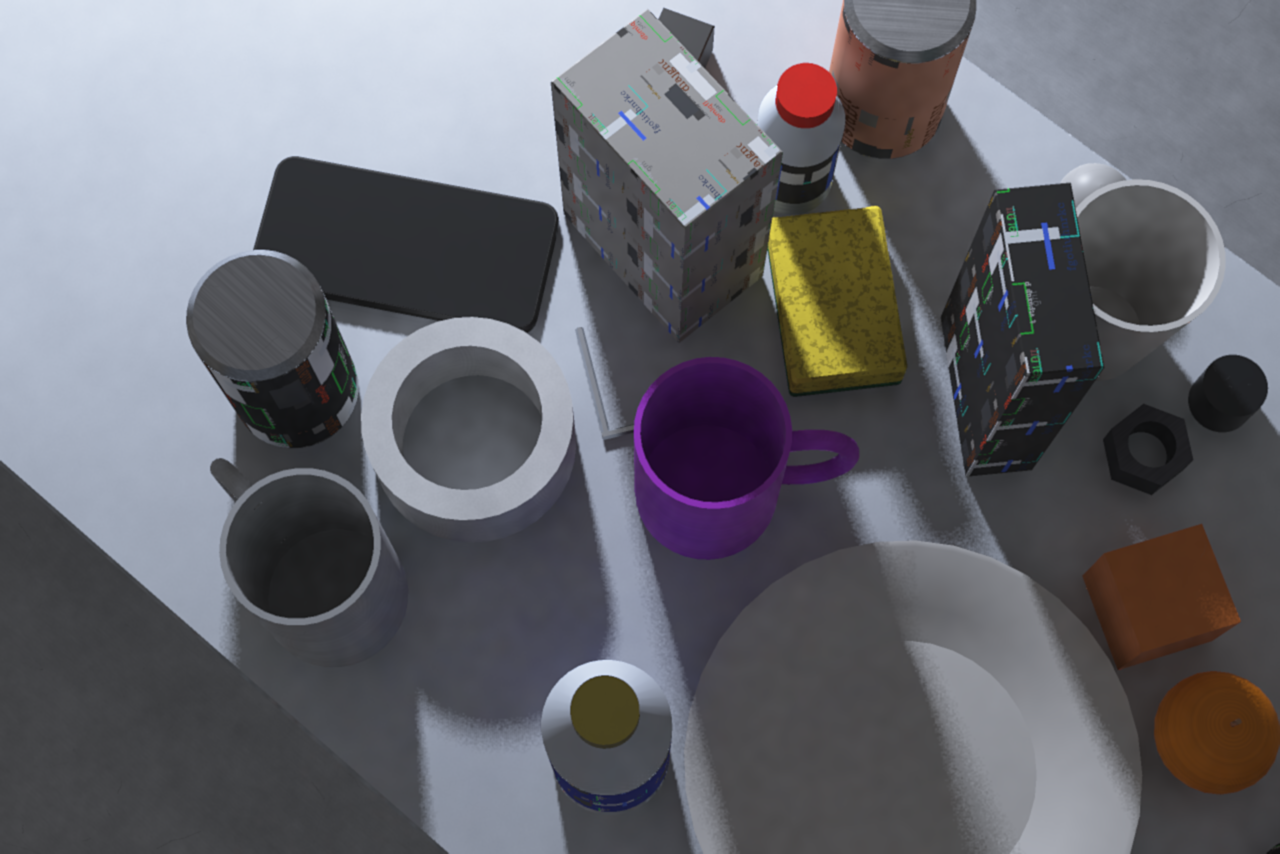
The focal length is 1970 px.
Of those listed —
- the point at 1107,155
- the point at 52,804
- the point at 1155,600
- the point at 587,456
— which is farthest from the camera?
the point at 1107,155

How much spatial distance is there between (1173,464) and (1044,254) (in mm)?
185

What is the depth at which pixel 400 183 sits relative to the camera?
3.513ft

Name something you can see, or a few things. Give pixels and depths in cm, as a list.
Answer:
- cube [1160,596]: 96.0 cm
- mug [720,456]: 103.0 cm

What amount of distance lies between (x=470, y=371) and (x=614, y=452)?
0.09 meters

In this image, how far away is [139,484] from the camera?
103.1 centimetres

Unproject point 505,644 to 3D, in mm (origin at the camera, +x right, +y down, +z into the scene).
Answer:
(-69, 111, 1006)

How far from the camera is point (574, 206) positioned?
3.417ft

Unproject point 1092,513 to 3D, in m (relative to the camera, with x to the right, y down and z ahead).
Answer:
(0.236, 0.045, 1.025)

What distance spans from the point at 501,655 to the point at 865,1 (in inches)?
14.79

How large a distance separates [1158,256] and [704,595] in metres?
0.29

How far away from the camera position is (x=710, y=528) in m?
0.95

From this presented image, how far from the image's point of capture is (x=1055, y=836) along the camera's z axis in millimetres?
969

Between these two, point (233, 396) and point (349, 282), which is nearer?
point (233, 396)

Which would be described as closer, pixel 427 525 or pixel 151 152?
pixel 427 525

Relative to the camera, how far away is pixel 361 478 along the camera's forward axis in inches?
40.61

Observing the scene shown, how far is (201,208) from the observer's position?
3.529 feet

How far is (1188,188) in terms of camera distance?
183.8 cm
